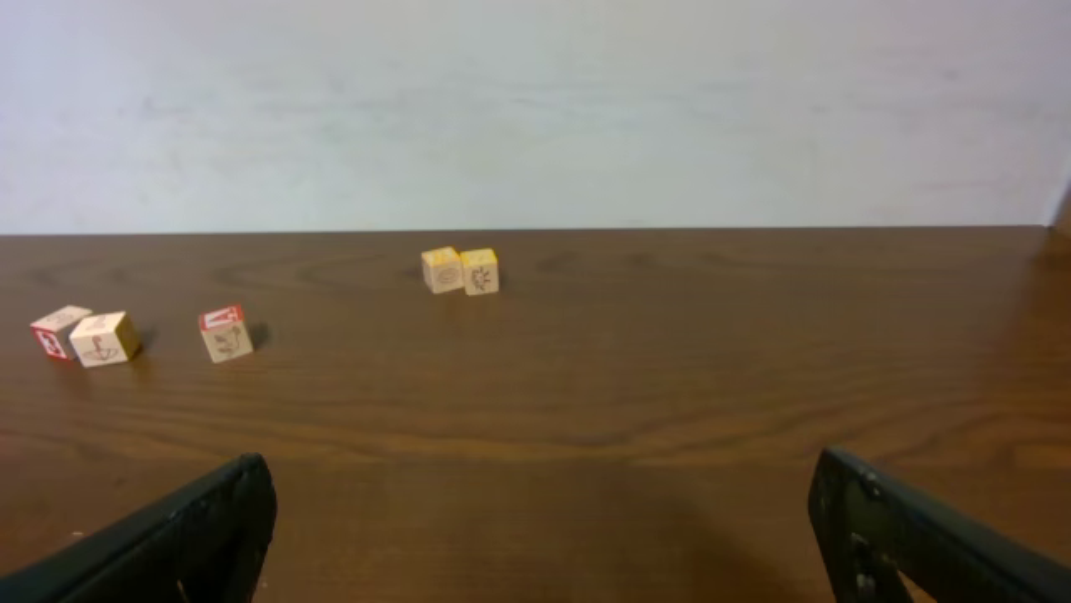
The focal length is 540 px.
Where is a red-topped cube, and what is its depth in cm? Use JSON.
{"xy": [225, 332], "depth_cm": 40.9}
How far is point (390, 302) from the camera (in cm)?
48.6
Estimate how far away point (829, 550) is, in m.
0.089
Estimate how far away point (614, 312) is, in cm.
46.4
